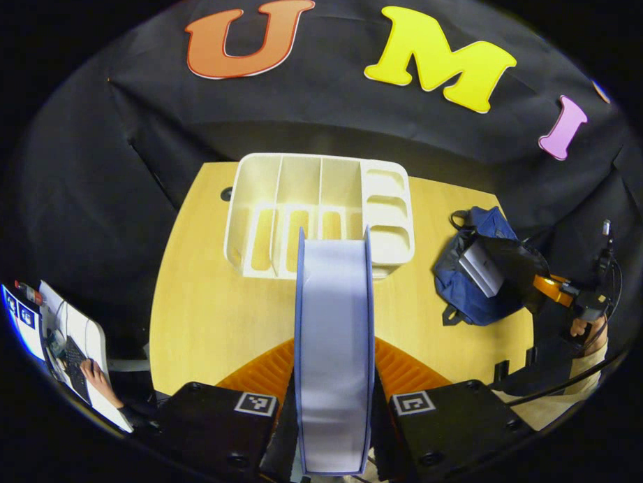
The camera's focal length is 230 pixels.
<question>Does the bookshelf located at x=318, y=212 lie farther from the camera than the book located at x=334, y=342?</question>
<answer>Yes</answer>
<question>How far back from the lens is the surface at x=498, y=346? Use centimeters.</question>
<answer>The depth is 41.1cm.</answer>
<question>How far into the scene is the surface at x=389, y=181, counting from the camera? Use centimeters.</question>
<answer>Around 41.3cm.</answer>
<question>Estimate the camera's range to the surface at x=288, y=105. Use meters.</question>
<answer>I'd say 0.426m.</answer>
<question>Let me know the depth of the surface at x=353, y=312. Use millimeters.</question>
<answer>It's roughly 112mm from the lens.</answer>
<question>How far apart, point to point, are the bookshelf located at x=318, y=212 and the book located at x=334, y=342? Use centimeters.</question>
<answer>Somewhere around 44.6cm.</answer>
